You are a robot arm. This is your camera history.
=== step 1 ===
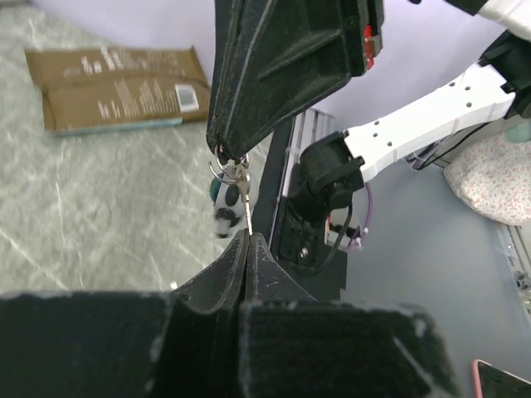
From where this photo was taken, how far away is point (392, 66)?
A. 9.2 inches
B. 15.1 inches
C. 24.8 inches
C

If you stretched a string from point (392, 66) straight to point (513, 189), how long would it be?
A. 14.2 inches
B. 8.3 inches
A

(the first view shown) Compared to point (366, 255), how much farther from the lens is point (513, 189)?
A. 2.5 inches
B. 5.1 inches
B

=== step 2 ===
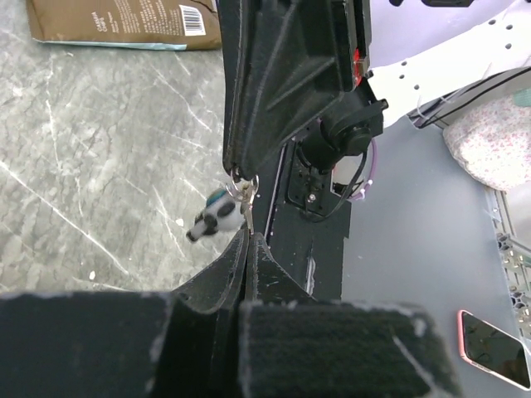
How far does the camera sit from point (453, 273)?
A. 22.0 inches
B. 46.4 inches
A

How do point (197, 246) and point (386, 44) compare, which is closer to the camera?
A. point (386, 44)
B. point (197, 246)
B

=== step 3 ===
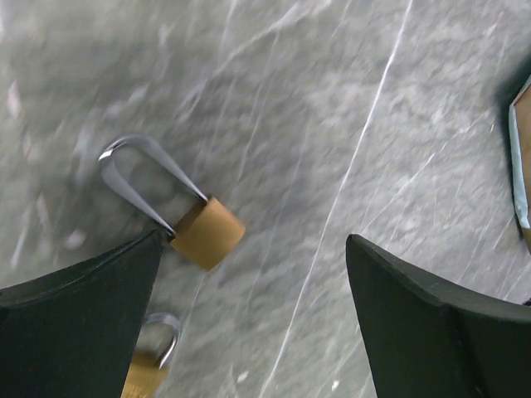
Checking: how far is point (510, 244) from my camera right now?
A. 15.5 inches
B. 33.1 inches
A

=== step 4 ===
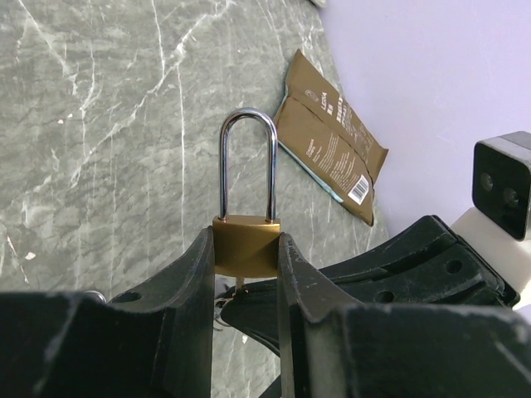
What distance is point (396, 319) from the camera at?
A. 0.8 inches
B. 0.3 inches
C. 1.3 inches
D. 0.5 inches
C

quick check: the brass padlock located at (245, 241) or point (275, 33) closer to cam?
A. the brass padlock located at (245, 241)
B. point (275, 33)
A

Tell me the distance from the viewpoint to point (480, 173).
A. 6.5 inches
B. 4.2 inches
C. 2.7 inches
A

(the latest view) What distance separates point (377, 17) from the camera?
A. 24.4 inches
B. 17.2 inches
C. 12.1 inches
A

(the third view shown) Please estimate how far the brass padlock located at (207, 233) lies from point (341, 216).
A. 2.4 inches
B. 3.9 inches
B

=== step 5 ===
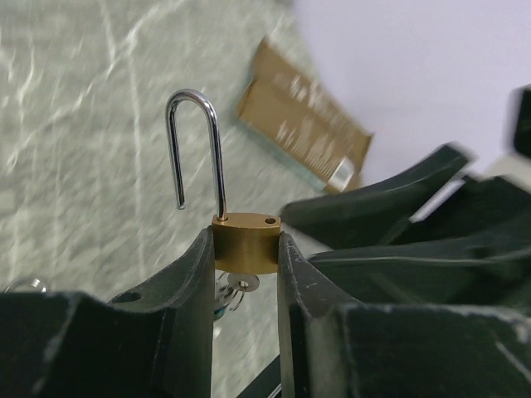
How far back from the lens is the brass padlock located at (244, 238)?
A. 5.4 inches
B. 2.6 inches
A

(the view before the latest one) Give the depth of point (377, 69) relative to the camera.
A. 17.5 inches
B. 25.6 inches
B

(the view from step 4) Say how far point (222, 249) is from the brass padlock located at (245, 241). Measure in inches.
0.6 inches

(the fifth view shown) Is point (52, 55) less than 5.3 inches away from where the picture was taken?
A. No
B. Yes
A

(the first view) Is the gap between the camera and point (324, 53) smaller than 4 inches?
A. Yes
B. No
B

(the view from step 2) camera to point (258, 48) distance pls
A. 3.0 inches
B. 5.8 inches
B

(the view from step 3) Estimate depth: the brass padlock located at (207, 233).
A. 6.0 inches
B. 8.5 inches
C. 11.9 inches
A

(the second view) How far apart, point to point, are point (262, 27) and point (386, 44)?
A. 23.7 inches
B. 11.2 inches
A

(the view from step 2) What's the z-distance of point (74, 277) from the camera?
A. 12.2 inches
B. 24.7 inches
A

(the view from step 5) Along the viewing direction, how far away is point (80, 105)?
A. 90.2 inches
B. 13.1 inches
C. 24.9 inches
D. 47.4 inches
B

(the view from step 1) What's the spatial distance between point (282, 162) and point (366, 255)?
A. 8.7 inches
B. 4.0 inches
A

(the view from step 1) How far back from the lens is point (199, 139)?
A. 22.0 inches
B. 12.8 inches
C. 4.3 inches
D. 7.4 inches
A

